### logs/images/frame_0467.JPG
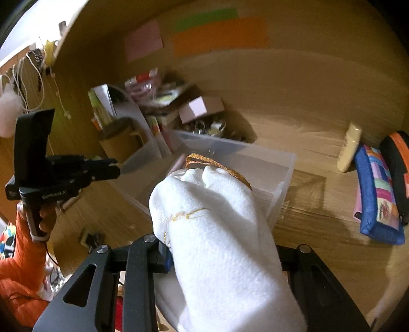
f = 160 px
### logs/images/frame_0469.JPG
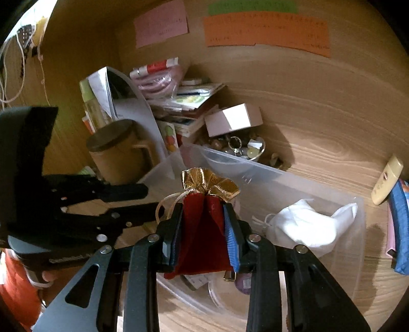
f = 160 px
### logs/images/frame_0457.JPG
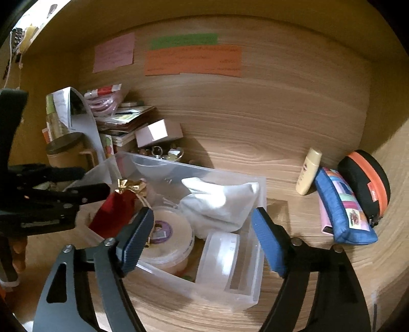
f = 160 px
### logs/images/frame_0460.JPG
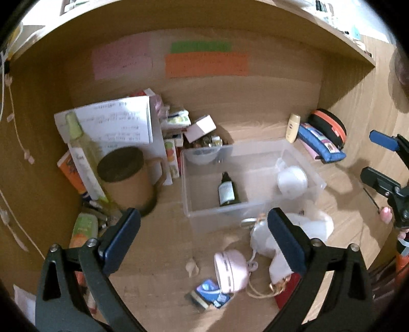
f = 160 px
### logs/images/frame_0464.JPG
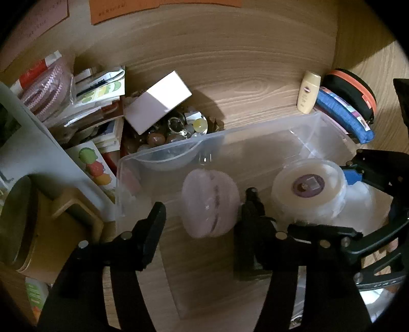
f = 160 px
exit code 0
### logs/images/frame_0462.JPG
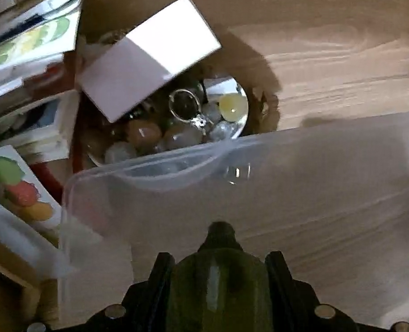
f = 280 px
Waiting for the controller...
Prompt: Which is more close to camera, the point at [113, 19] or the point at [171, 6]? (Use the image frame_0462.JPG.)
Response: point at [171, 6]

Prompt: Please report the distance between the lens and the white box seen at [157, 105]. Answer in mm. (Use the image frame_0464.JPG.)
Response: 149

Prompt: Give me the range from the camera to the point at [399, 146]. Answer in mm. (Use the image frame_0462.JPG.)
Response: 154

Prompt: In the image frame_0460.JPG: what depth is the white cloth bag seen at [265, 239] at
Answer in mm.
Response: 187

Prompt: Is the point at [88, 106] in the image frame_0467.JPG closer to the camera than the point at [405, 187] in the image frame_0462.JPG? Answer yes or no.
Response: No.

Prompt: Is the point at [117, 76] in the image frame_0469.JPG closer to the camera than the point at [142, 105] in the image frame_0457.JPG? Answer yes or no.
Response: Yes.

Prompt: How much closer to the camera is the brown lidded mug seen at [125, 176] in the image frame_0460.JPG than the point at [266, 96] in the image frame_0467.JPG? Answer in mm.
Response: 52

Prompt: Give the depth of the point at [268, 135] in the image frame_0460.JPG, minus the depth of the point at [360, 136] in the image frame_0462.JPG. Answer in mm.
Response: 359

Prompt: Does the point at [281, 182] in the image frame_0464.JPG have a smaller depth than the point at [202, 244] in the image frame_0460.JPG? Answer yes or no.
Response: Yes.

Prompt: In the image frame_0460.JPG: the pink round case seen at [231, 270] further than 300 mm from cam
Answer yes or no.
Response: No.

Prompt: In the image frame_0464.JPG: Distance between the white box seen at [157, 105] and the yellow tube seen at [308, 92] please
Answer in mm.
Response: 314

